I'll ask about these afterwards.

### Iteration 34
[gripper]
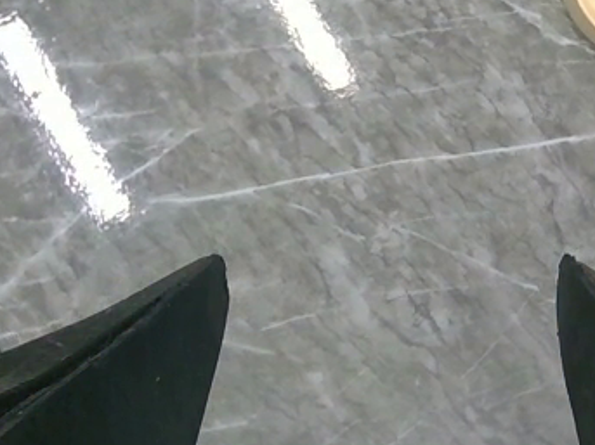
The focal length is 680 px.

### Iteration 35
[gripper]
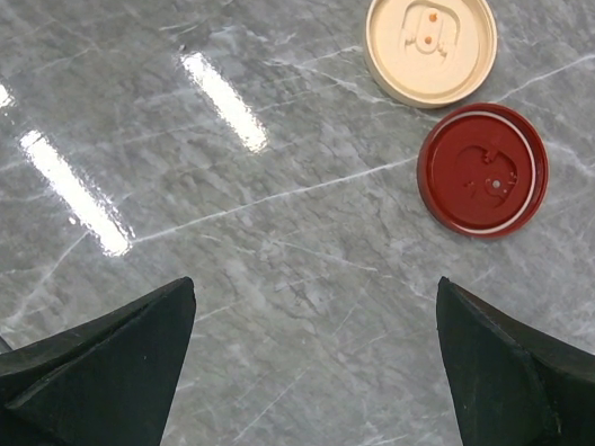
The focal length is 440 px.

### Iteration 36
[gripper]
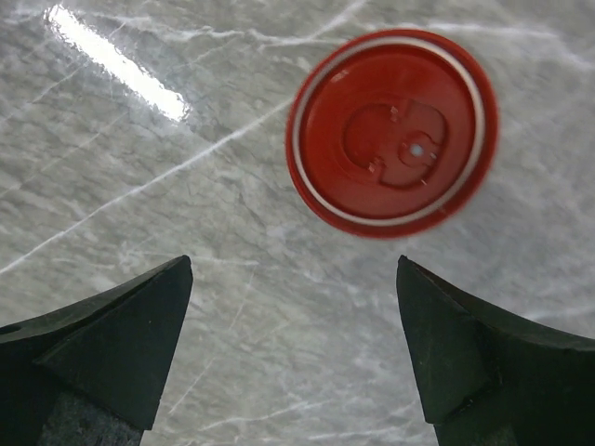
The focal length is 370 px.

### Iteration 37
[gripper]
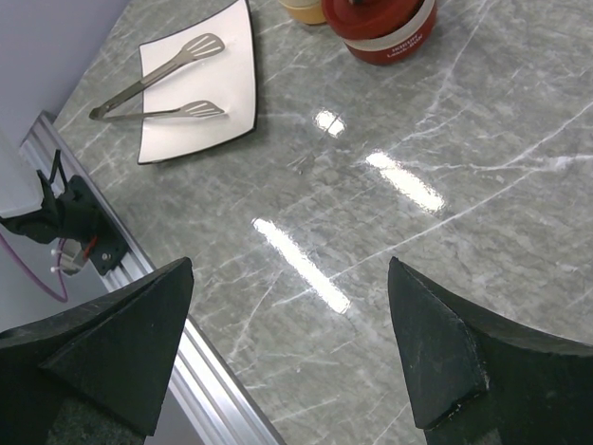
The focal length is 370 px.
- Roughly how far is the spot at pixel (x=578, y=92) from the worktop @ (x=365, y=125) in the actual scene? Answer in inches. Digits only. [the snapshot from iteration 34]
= 5.1
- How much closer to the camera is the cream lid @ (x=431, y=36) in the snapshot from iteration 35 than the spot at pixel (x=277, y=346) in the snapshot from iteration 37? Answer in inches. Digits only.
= 3.2
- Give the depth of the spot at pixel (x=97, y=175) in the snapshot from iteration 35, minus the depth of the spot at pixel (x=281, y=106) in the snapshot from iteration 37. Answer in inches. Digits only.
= -5.8
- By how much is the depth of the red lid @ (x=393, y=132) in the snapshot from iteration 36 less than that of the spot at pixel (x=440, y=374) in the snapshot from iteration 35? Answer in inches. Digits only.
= 6.9
